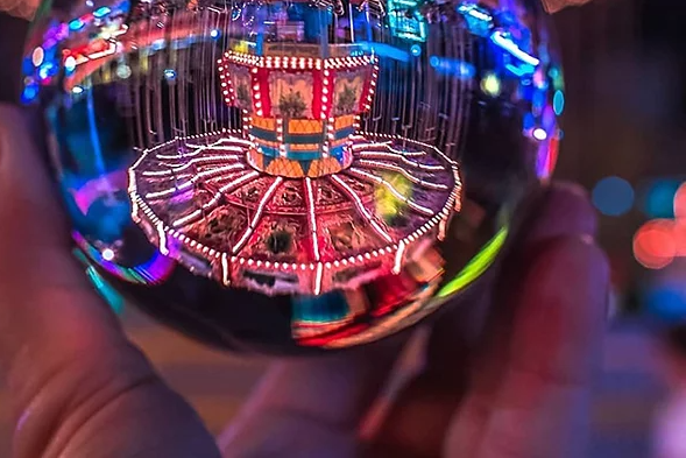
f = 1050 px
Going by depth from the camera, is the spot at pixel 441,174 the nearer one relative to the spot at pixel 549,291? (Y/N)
Y

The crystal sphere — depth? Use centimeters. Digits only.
15.3

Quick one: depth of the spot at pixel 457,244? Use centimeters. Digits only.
16.7

